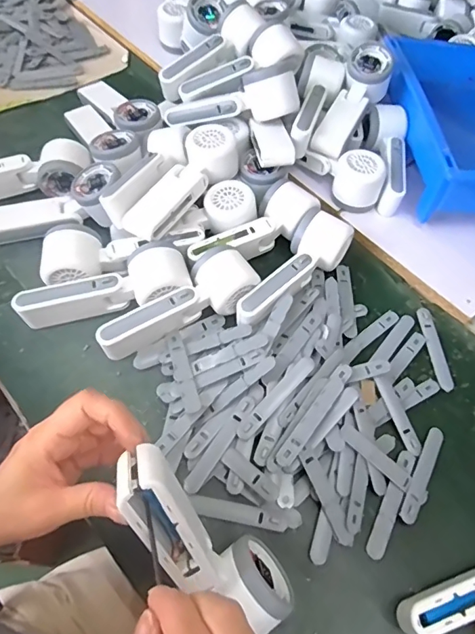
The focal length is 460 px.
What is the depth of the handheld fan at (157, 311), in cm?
45.9
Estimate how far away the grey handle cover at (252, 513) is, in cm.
38.2
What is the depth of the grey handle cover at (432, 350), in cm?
48.3
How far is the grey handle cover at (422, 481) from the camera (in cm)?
41.0
